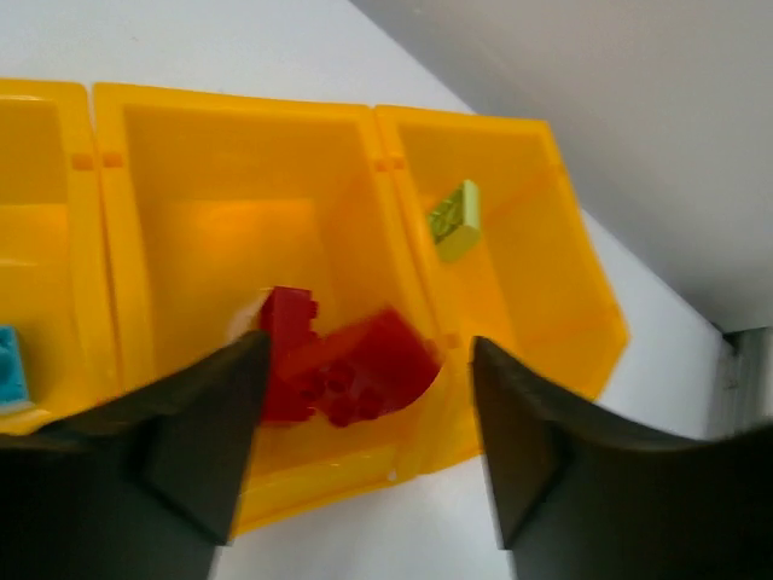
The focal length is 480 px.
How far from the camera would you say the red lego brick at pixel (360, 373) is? 202 mm
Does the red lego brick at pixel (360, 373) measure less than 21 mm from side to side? No
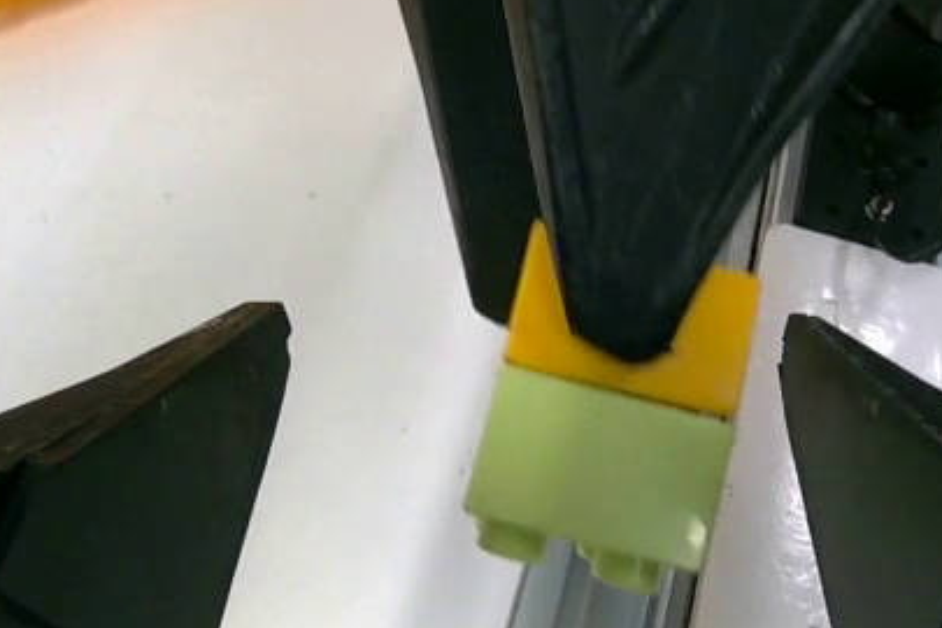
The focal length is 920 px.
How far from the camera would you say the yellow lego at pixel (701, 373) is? 118 mm
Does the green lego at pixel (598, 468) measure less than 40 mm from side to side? Yes
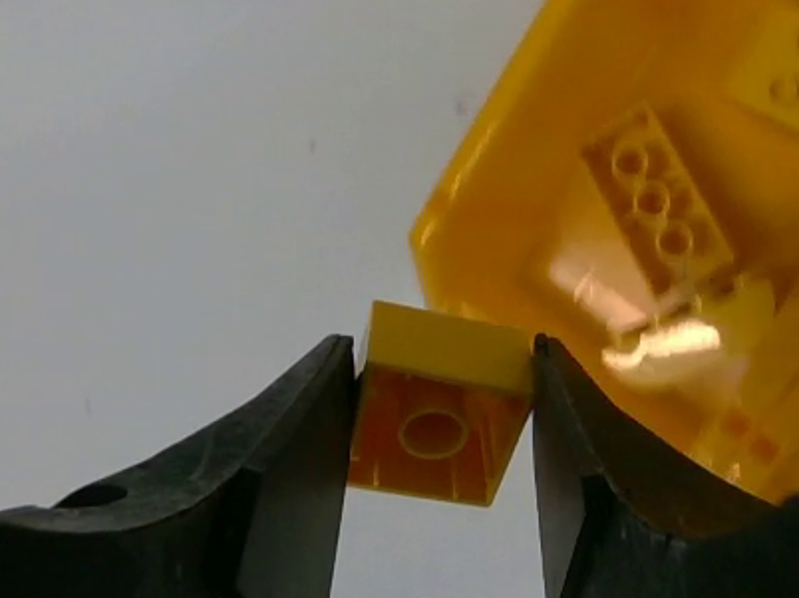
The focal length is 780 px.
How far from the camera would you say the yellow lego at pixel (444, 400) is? 144 mm
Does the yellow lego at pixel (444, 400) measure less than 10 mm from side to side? No
